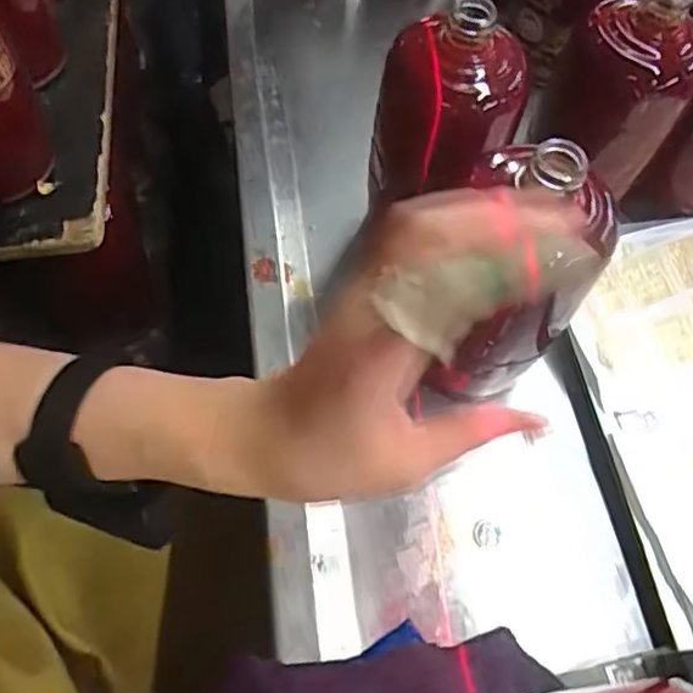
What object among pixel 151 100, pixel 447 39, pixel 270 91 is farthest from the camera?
pixel 151 100

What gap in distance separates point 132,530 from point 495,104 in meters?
0.29

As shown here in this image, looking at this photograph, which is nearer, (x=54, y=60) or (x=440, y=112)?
(x=440, y=112)

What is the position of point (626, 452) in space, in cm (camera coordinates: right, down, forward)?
(17.1, 6.2, 43.3)

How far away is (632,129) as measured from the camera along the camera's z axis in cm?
42.0

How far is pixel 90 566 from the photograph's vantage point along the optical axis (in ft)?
1.62

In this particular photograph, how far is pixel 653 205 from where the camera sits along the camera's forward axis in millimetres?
509

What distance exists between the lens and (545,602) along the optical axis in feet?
1.37

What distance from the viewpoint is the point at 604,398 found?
43.7 cm

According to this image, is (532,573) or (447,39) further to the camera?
(532,573)

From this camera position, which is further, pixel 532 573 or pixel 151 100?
pixel 151 100

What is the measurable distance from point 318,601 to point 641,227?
331mm

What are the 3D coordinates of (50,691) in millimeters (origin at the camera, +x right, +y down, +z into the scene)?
(-164, 188, 420)

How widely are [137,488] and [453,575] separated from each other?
0.18 metres

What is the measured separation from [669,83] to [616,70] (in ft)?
0.10

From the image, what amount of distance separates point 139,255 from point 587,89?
0.44m

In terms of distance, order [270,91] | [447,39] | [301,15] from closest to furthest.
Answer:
[447,39]
[270,91]
[301,15]

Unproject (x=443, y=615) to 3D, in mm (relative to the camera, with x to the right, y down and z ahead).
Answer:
(53, 142, 397)

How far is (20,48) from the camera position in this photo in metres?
0.46

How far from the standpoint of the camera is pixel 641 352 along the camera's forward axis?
468 mm

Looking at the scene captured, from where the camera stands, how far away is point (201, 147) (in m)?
0.80

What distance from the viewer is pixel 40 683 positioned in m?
0.42

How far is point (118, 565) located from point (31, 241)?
22.4 cm
